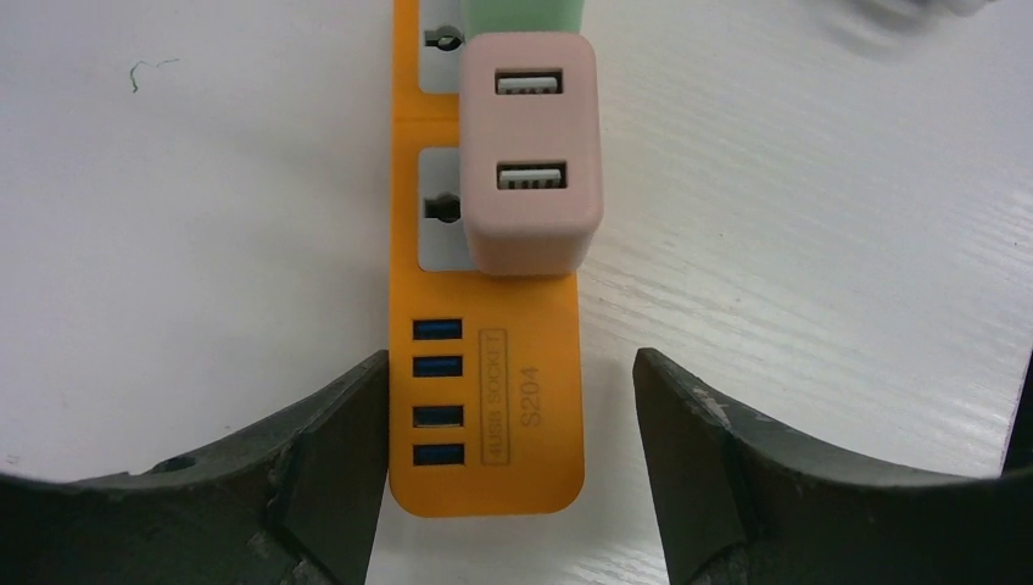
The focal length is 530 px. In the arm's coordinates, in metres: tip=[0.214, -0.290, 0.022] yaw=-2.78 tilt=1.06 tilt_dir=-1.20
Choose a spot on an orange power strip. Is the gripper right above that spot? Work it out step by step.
Orange power strip: pixel (487, 416)
Going straight down, the gripper lands at: (517, 359)
Error right in the picture: about -0.007 m
Error up in the picture: about -0.015 m
Picture right, in the arm's axes = (cos(yaw), sin(yaw)) = (cos(-2.78), sin(-2.78)) = (-0.935, -0.354)
Picture up, in the arm's axes = (-sin(yaw), cos(yaw)) = (0.354, -0.935)
Move = error right * picture right + error up * picture up = -0.007 * (-0.935, -0.354) + (-0.015) * (0.354, -0.935) = (0.001, 0.017) m
Target = tip + move = (0.214, -0.290) + (0.001, 0.017) = (0.215, -0.273) m
Distance to move = sqrt(0.001^2 + 0.017^2) = 0.017 m
Lined up (within 0.02 m)? 0.017 < 0.02, so yes
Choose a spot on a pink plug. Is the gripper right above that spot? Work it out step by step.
Pink plug: pixel (530, 151)
Going straight down, the gripper lands at: (517, 359)
Error right in the picture: about 0.004 m
Error up in the picture: about 0.037 m
Picture right, in the arm's axes = (cos(yaw), sin(yaw)) = (cos(-2.78), sin(-2.78)) = (-0.935, -0.354)
Picture up, in the arm's axes = (-sin(yaw), cos(yaw)) = (0.354, -0.935)
Move = error right * picture right + error up * picture up = 0.004 * (-0.935, -0.354) + 0.037 * (0.354, -0.935) = (0.009, -0.036) m
Target = tip + move = (0.214, -0.290) + (0.009, -0.036) = (0.223, -0.326) m
Distance to move = sqrt(0.009^2 + (-0.036)^2) = 0.037 m
Lined up (within 0.02 m)? 0.037 >= 0.02, so no
